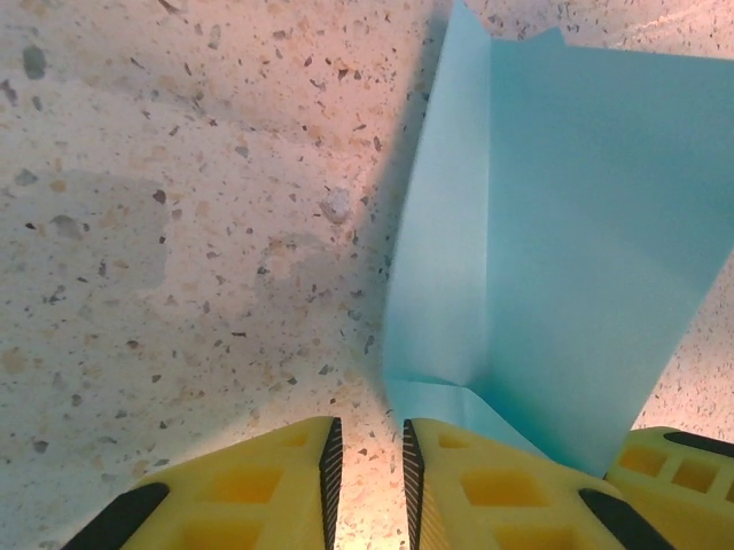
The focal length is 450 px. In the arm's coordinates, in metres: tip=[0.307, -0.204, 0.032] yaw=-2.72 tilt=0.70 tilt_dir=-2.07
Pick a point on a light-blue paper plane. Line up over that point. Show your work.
Light-blue paper plane: at (567, 237)
Spot straight below the gripper: (323, 405)
Gap right in the picture ≈ 0.066 m
Gap up in the picture ≈ 0.043 m
Picture right, in the arm's axes = (cos(yaw), sin(yaw)) = (cos(-2.72), sin(-2.72)) = (-0.912, -0.409)
Picture up, in the arm's axes = (-sin(yaw), cos(yaw)) = (0.409, -0.912)
Move = gap right * picture right + gap up * picture up = 0.066 * (-0.912, -0.409) + 0.043 * (0.409, -0.912) = (-0.043, -0.066) m
Goal = tip + move = (0.307, -0.204) + (-0.043, -0.066) = (0.264, -0.270) m
Distance to move = sqrt((-0.043)^2 + (-0.066)^2) = 0.079 m
Lined up to begin with (within 0.02 m)? 0.079 >= 0.02, so no
